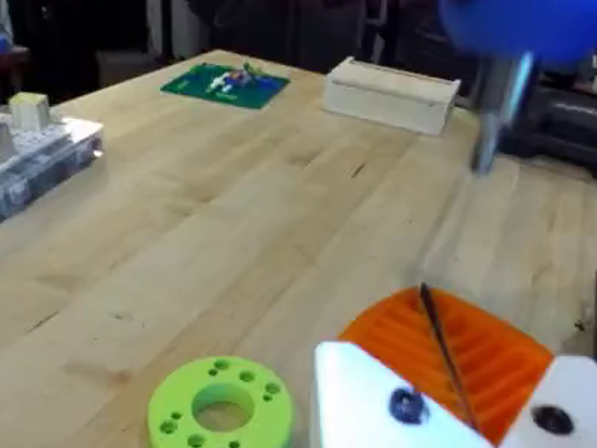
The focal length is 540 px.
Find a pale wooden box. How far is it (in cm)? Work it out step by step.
Location: (393, 91)
Edge pixels: (326, 82), (451, 109)
Size in pixels = √((451 − 326)² + (109 − 82)²) = 128 px
True size ≈ 20.2 cm
Distance from the camera = focal length × true size ÷ size in pixels = 540 × 20.2 ÷ 128 = 85.2 cm
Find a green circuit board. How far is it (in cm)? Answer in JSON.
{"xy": [225, 82], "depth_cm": 95.8}
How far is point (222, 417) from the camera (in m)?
0.352
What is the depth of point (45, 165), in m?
0.566
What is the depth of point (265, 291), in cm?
47.5
